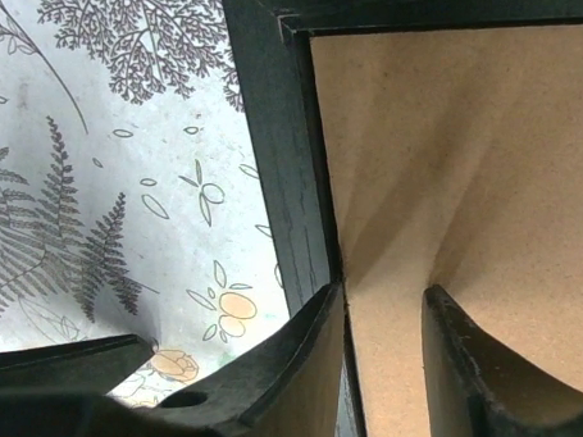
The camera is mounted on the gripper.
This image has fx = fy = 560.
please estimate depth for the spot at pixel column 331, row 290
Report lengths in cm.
13.6 centimetres
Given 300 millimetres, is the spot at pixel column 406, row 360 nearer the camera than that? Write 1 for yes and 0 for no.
1
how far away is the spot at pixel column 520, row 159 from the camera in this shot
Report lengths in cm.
12.1 centimetres
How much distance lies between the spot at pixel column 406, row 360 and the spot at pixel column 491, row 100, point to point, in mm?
84 millimetres
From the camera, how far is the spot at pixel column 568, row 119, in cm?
11.3 centimetres
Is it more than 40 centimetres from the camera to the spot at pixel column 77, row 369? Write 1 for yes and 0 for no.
0
